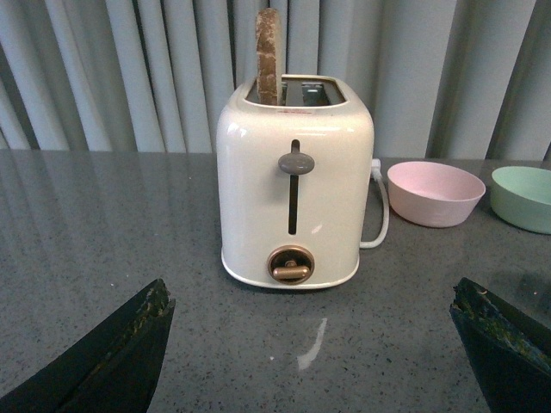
fingertip-to-toaster distance: 0.134 m
the green bowl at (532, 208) left-right offset from the jaws: right: 0.291 m
fingertips to the green bowl along approach axis: 0.267 m
